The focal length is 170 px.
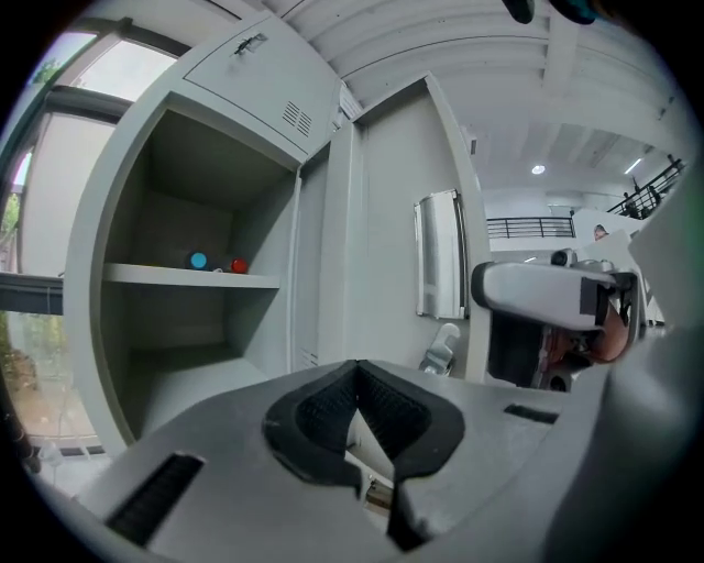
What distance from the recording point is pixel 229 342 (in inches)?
16.84

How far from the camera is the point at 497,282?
0.219 feet

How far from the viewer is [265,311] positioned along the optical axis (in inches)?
12.33

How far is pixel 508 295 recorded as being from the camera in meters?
0.063

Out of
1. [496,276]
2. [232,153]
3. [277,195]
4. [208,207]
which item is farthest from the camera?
[208,207]

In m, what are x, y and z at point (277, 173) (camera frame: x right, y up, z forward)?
(-0.150, 0.212, 0.278)

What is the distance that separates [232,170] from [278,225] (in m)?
0.154

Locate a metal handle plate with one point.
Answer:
(437, 254)

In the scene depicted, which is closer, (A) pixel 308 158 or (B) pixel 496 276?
(B) pixel 496 276

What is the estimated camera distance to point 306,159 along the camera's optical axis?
0.262m

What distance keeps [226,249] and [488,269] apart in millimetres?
638

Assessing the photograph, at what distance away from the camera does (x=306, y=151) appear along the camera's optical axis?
0.265 metres

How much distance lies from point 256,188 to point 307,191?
182 millimetres

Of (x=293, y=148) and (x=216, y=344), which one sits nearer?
(x=293, y=148)

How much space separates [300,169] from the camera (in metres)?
0.269

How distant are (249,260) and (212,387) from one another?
294mm

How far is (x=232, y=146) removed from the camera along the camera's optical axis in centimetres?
18.9

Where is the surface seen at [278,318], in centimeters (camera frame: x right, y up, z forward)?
(-13.8, -7.0, 28.8)
